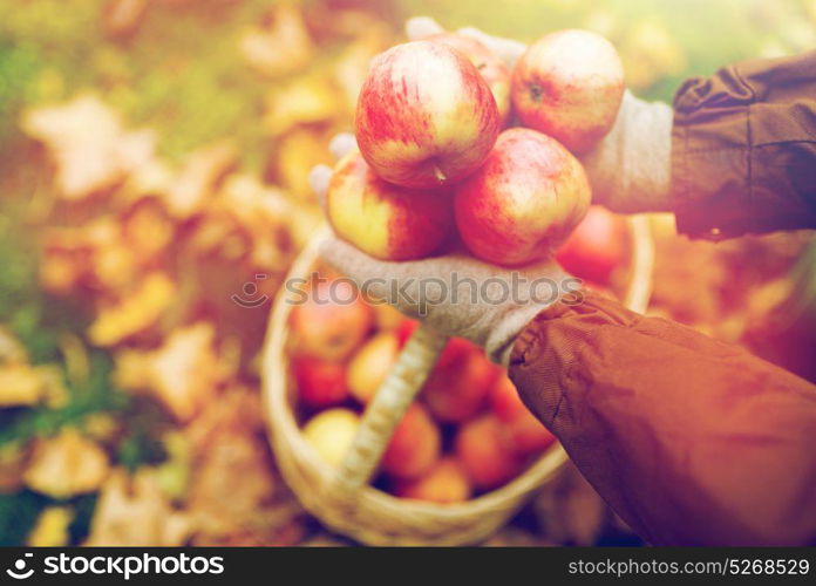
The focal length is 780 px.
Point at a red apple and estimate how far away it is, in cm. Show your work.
Pixel: (425, 116)
Endpoints: (406, 43), (442, 184)
Size in pixels = sqrt((442 - 406)^2 + (184 - 43)^2) = 146 px
Physical size ≈ 8.1 cm
Depth = focal length * physical size / size in pixels = 780 * 8.1 / 146 = 43.3 cm
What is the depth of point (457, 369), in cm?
62.1
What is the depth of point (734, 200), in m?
0.506
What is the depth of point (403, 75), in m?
0.434
